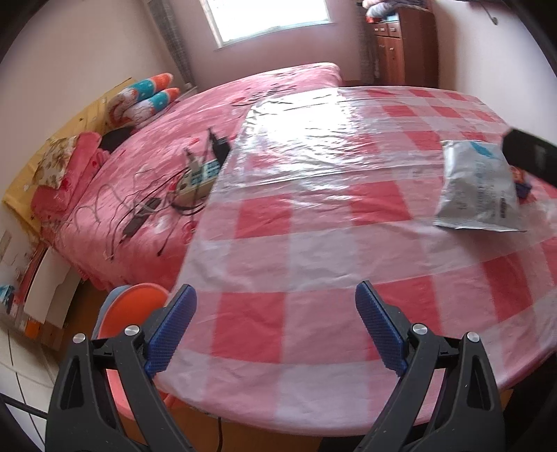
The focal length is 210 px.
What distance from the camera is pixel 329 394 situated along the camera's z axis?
0.10 meters

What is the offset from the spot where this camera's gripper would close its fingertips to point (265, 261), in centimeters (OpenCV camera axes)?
(-0.8, -0.6, 5.0)

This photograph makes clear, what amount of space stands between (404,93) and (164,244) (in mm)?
609

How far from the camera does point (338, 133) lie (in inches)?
11.25

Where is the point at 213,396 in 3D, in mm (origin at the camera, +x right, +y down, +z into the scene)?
(-45, 123, 114)

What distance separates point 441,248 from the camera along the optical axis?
0.14 meters

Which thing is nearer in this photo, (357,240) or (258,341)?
(258,341)

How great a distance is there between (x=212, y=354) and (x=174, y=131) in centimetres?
108.1

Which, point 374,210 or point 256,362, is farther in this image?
point 374,210

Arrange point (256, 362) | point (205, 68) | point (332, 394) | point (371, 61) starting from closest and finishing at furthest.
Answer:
point (332, 394), point (256, 362), point (371, 61), point (205, 68)

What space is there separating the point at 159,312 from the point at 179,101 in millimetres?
2399

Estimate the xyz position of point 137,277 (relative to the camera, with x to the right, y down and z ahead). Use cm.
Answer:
(-31.3, 11.6, 40.4)

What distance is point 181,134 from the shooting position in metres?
0.84

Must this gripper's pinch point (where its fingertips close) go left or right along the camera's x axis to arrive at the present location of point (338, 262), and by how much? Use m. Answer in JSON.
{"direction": "right", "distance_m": 0.050}

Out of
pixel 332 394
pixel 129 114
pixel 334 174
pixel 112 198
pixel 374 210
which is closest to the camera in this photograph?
pixel 332 394

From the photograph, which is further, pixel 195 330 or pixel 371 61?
pixel 371 61

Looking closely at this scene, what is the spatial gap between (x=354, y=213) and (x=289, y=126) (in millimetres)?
225

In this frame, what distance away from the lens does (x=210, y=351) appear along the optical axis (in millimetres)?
139

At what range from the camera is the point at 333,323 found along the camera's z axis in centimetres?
13.2

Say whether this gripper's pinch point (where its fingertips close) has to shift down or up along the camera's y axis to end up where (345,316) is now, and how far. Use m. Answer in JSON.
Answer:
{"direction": "down", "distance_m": 0.027}

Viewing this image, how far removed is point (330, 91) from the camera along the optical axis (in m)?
0.42

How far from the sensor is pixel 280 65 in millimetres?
2052

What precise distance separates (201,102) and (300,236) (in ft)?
4.67

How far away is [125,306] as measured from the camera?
291 mm

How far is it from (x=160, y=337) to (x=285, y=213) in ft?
0.54

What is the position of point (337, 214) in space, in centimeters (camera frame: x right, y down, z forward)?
(5.7, -1.1, 19.1)

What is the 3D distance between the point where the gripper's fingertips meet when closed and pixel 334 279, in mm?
50
